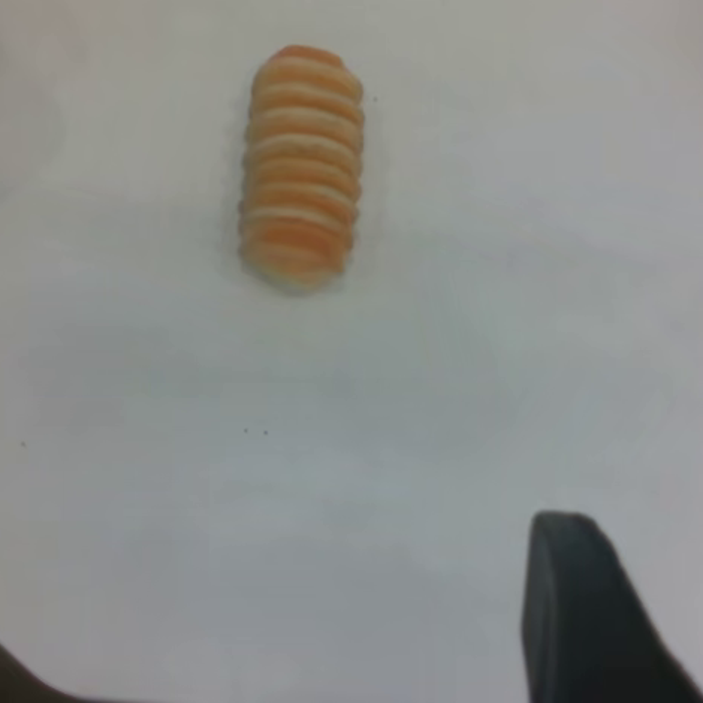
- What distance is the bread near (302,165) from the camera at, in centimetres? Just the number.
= 46.3
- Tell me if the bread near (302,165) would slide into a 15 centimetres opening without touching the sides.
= yes
